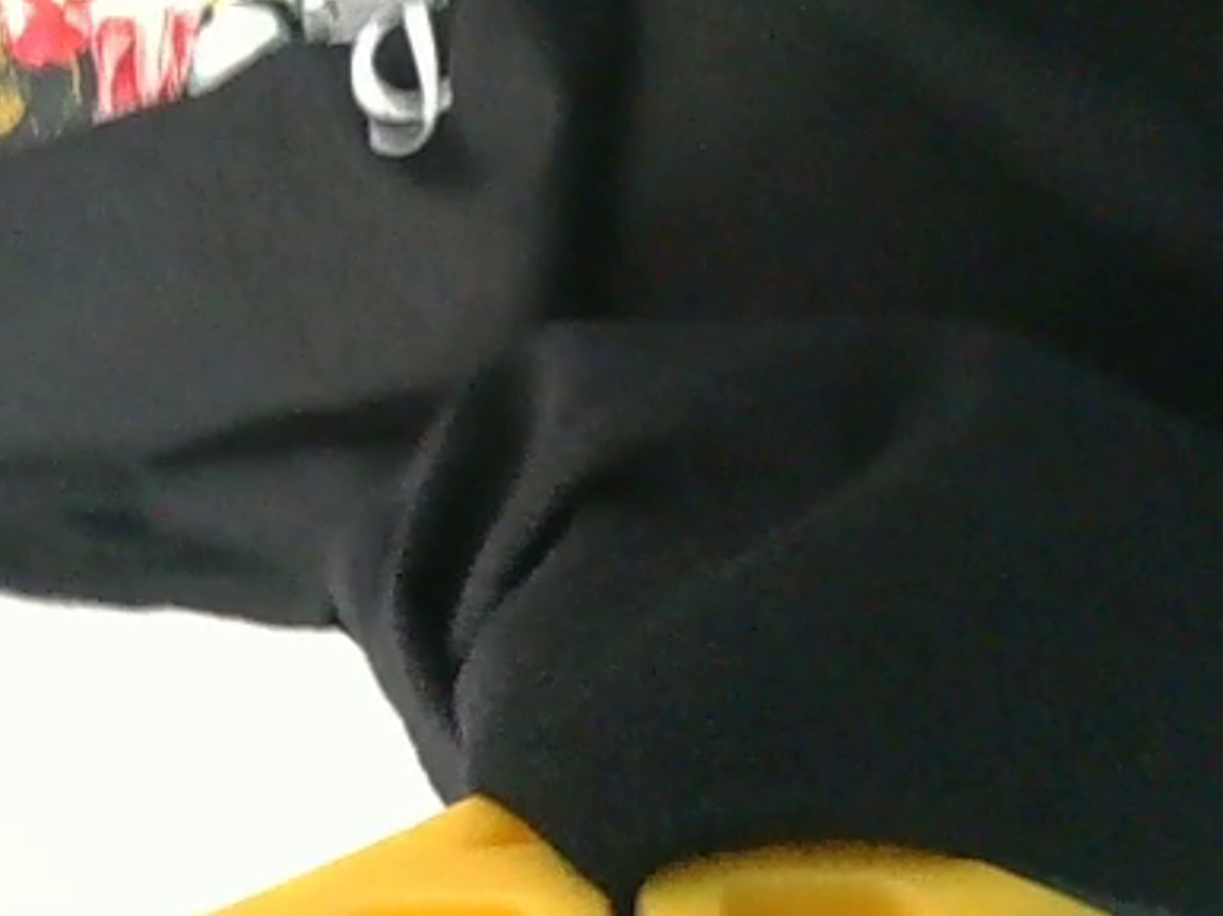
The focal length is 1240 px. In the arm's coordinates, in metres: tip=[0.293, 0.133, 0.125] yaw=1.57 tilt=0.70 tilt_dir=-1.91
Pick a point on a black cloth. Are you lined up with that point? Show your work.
Black cloth: pixel (961, 362)
Spot straight below the gripper: (1076, 463)
Error right in the image ≈ -0.003 m
Error up in the image ≈ 0.020 m
Image right, in the arm's axes = (cos(yaw), sin(yaw)) = (cos(1.57), sin(1.57)) = (0.001, 1.000)
Image up, in the arm's axes = (-sin(yaw), cos(yaw)) = (-1.000, 0.001)
Move = error right × image right + error up × image up = -0.003 × (0.001, 1.000) + 0.020 × (-1.000, 0.001) = (-0.020, -0.003) m
Target = tip + move = (0.293, 0.133) + (-0.020, -0.003) = (0.273, 0.130) m
Distance to move = √((-0.020)² + (-0.003)²) = 0.02022 m
Lined up (within 0.02 m)? 0.02022 ≥ 0.02, so no
